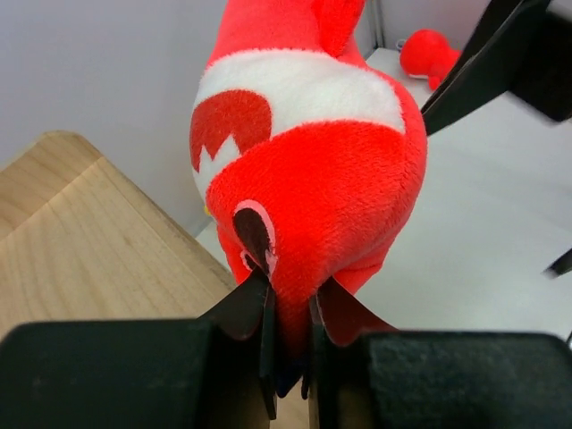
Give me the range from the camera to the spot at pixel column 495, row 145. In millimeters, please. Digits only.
729
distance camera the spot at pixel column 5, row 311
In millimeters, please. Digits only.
298
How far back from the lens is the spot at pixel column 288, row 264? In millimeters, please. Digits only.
98
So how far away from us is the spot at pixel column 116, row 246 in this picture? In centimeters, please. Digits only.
30.0
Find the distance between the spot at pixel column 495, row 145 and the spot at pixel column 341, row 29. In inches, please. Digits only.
29.1
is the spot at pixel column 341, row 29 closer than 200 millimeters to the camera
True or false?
True.
